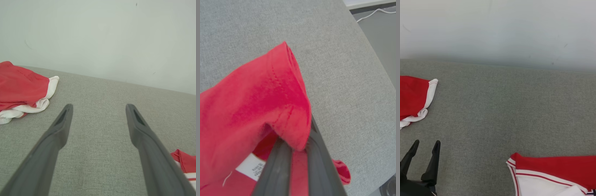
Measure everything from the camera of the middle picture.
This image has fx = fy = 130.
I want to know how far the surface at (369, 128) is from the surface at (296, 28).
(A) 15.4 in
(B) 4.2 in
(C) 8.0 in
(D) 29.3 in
(C) 8.0 in
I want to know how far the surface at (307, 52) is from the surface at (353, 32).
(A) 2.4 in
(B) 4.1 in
(B) 4.1 in
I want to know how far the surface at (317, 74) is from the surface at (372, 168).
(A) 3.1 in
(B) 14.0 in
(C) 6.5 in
(C) 6.5 in
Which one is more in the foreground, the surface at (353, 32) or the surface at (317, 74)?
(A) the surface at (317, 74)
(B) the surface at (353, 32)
(A) the surface at (317, 74)
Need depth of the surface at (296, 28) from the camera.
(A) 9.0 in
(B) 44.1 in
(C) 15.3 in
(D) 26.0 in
(A) 9.0 in
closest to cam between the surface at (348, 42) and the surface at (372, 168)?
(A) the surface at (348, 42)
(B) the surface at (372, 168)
(B) the surface at (372, 168)
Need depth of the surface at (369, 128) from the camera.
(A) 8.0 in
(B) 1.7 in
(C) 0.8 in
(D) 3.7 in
(A) 8.0 in
